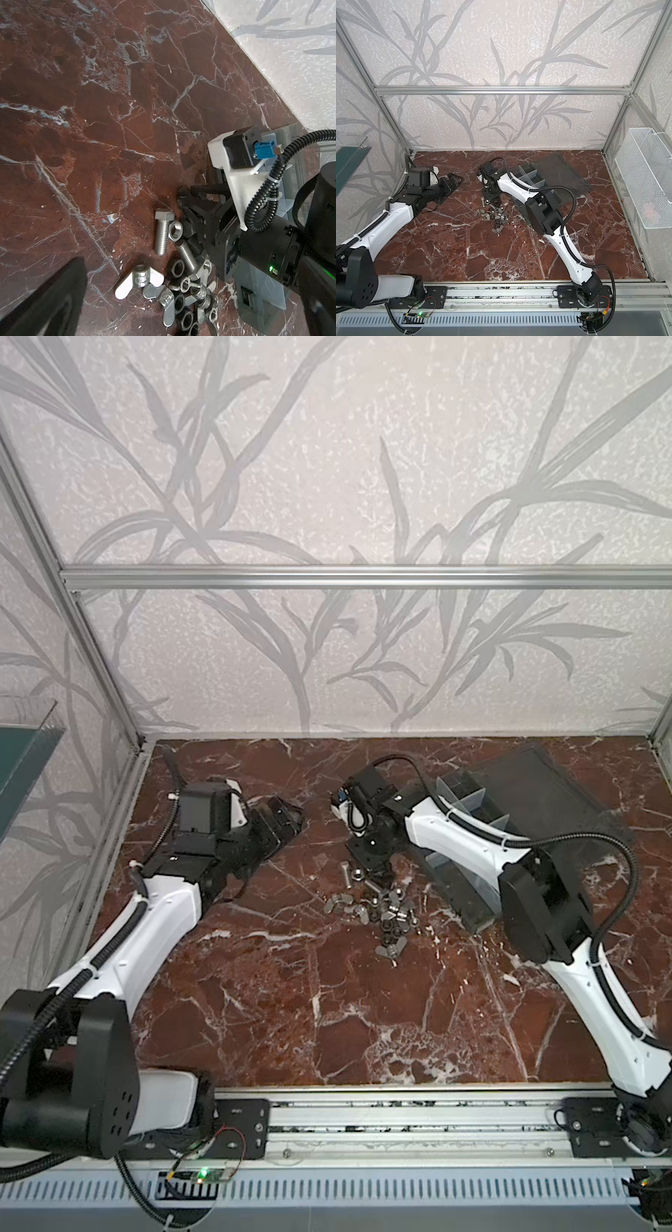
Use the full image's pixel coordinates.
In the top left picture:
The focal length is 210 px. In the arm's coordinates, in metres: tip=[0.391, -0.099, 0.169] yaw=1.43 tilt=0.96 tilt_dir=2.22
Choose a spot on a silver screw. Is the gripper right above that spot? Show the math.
Silver screw: pixel (162, 231)
Going straight down, the gripper lands at: (76, 226)
Offset right in the image ≈ 0.093 m
Offset up in the image ≈ -0.015 m
Image right, in the arm's axes = (cos(yaw), sin(yaw)) = (cos(1.43), sin(1.43)) = (0.140, 0.990)
Image up, in the arm's axes = (-sin(yaw), cos(yaw)) = (-0.990, 0.140)
Move = offset right × image right + offset up × image up = 0.093 × (0.140, 0.990) + (-0.015) × (-0.990, 0.140) = (0.028, 0.090) m
New position = tip + move = (0.391, -0.099) + (0.028, 0.090) = (0.419, -0.009) m
Length of the move = √(0.028² + 0.090²) = 0.094 m
Lined up (within 0.02 m)? 0.094 ≥ 0.02, so no
